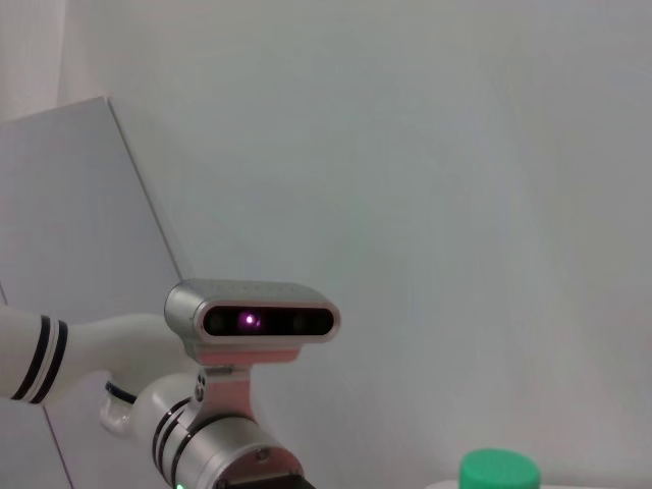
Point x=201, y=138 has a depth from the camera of 130.9 centimetres.
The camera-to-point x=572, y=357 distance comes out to 65.5 centimetres.
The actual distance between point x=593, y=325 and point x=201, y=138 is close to 92.5 centimetres.
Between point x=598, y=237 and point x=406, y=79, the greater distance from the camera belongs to point x=406, y=79.
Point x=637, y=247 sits 56.6 centimetres from the camera.
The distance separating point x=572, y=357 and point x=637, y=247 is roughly 14.8 centimetres.
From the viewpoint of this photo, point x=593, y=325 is 62.4 centimetres away.
